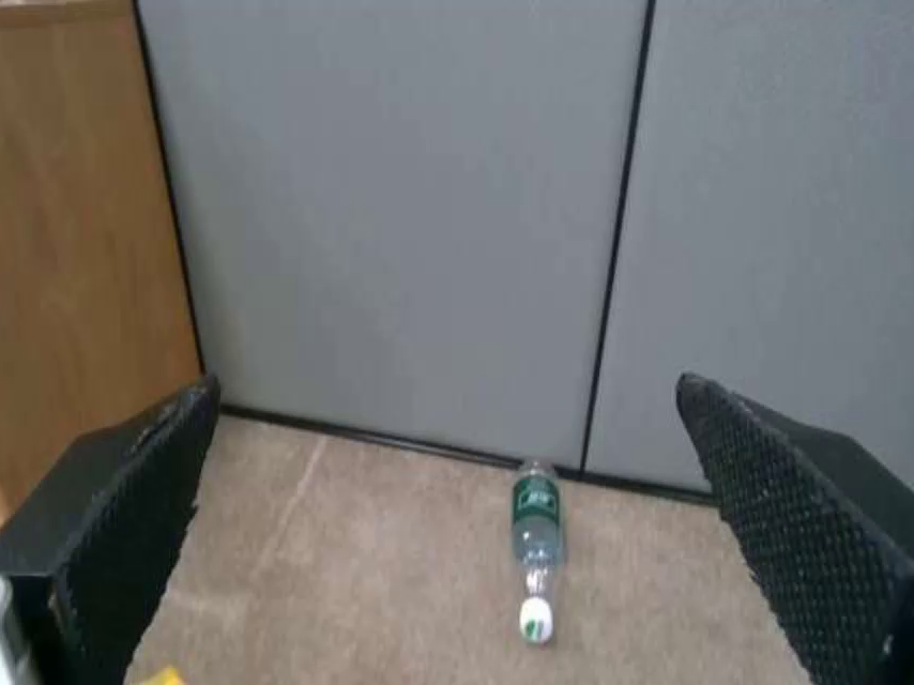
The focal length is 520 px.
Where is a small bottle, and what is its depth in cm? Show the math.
Pixel: (537, 536)
Opposite edges: (514, 553), (562, 550)
Apparent size = √((562 - 514)² + (553 - 550)²) = 48 px
Real size ≈ 5.0 cm
Distance from the camera = focal length · real size / apparent size = 520 · 5.0 / 48 = 54.2 cm
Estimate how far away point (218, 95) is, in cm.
61.5
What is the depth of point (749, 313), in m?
0.547
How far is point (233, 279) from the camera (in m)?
0.719
